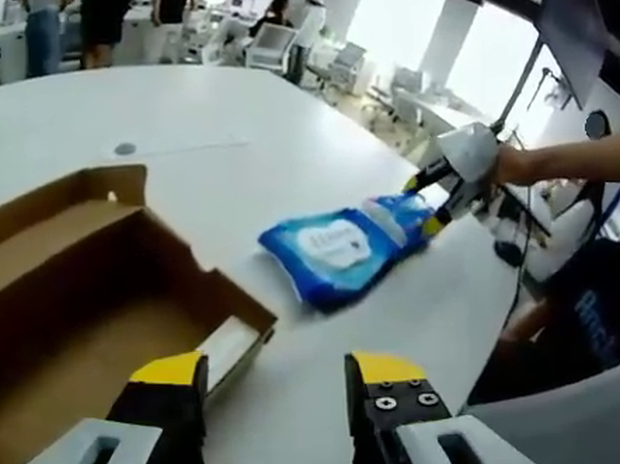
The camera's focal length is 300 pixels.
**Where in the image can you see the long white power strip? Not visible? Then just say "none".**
none

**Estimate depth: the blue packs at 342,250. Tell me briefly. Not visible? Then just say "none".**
It's about 36.5 cm away.

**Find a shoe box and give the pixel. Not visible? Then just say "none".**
32,311

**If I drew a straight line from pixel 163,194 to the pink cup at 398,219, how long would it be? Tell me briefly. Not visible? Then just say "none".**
none

